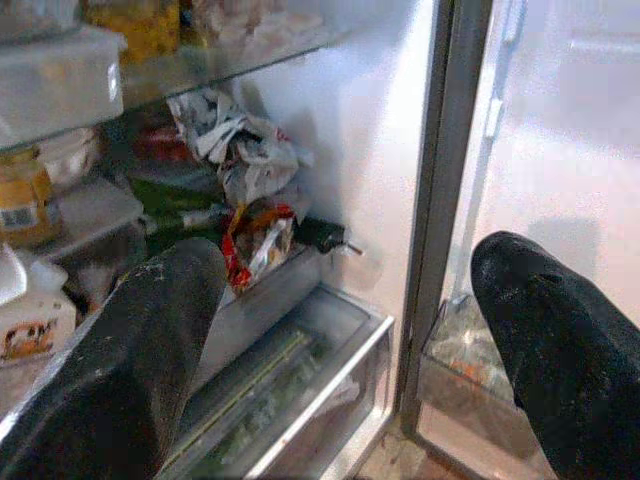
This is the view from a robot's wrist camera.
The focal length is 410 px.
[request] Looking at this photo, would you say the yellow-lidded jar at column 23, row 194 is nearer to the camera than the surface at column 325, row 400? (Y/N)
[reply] Y
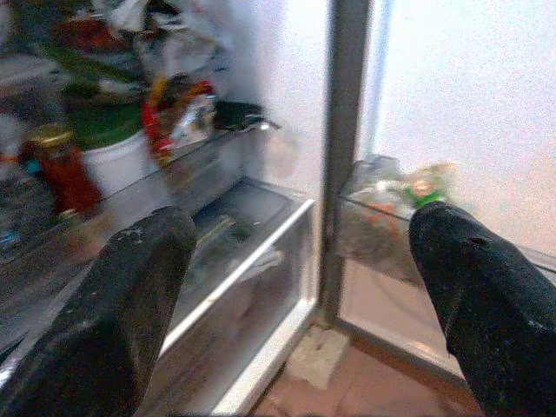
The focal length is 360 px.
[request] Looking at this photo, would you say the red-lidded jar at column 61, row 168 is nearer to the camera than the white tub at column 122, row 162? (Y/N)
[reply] Y
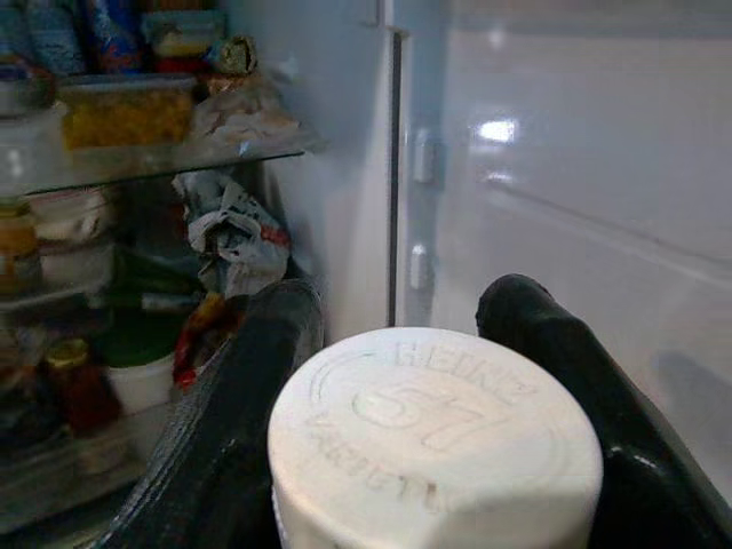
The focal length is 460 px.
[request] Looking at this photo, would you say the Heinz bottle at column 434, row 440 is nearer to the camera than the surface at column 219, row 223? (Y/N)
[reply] Y
